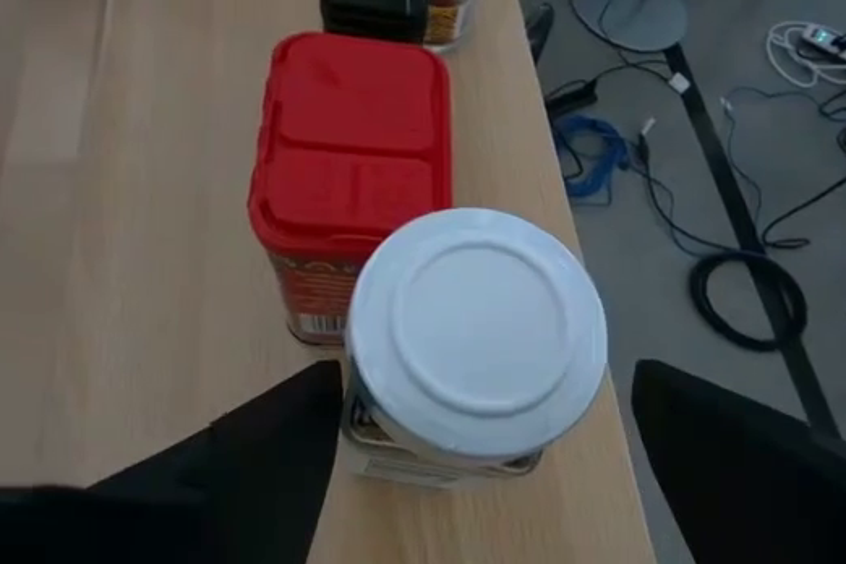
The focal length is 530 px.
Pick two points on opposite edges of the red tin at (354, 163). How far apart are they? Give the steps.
Actual size: about 9.6 cm
Endpoints: (332, 343), (370, 40)
Apparent size = sqrt((370 - 332)^2 + (343 - 40)^2) = 305 px
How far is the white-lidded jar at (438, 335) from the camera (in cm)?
9.4
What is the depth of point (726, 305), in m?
1.308
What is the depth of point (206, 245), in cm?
20.0
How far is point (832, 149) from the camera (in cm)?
156.9
